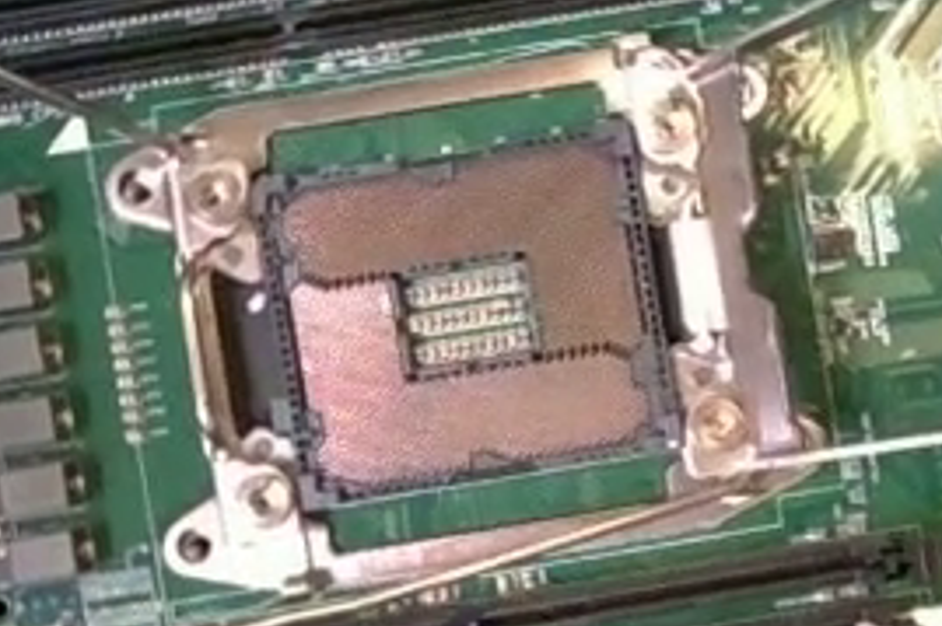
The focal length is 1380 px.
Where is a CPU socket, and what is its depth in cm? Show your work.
Pixel: (471, 306)
Edge pixels: (283, 343), (652, 282)
Size in the image = √((652 - 283)² + (343 - 282)²) = 374 px
Real size ≈ 5.8 cm
Distance = focal length · real size / size in the image = 1380 · 5.8 / 374 = 21.4 cm
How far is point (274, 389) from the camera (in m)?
0.214
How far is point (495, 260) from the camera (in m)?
0.213
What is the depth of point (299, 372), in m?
0.212
